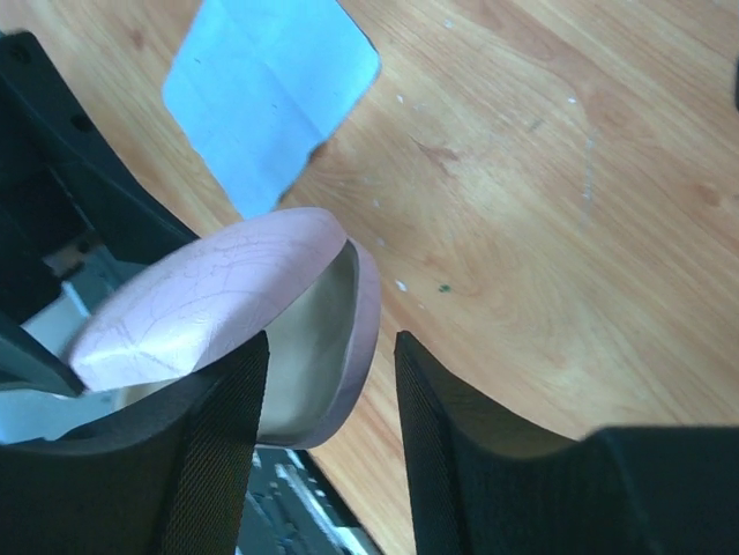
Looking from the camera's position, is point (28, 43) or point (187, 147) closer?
point (28, 43)

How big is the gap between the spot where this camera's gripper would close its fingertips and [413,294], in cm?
12.3

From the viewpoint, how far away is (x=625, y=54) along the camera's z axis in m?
0.20

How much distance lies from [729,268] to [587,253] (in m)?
0.05

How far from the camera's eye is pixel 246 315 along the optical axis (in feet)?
0.39

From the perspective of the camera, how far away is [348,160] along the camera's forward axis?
0.28 metres

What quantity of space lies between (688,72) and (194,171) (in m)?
0.29

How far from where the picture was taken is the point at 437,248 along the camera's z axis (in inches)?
10.03

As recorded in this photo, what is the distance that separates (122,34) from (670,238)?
38.8 cm

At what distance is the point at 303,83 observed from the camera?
0.927 ft

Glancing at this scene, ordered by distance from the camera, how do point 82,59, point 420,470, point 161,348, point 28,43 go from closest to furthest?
1. point 420,470
2. point 161,348
3. point 28,43
4. point 82,59

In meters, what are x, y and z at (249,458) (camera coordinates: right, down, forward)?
(-0.031, 0.047, 0.127)

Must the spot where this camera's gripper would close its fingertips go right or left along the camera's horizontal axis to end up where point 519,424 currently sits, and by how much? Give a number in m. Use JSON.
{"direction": "right", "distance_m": 0.036}

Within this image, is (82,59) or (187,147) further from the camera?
(82,59)

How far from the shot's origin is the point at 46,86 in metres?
0.19

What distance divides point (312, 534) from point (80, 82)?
0.41 meters

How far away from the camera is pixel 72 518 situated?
0.05 meters

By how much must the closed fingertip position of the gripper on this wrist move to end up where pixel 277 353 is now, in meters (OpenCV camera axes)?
(-0.017, 0.005, 0.008)

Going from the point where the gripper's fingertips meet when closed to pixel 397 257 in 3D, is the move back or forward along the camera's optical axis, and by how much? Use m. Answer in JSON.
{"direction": "forward", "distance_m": 0.120}

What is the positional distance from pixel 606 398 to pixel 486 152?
12.2 centimetres

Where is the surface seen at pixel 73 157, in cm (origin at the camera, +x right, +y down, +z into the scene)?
(-11.8, -4.7, 19.1)

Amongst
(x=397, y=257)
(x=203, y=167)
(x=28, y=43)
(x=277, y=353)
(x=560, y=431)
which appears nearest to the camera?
(x=277, y=353)

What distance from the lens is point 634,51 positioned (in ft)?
0.64

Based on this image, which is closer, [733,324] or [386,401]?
[733,324]

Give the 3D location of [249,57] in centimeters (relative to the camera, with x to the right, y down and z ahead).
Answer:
(-7.4, -13.5, 30.1)

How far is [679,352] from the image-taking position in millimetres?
204

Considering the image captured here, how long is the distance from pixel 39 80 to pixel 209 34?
0.15 metres
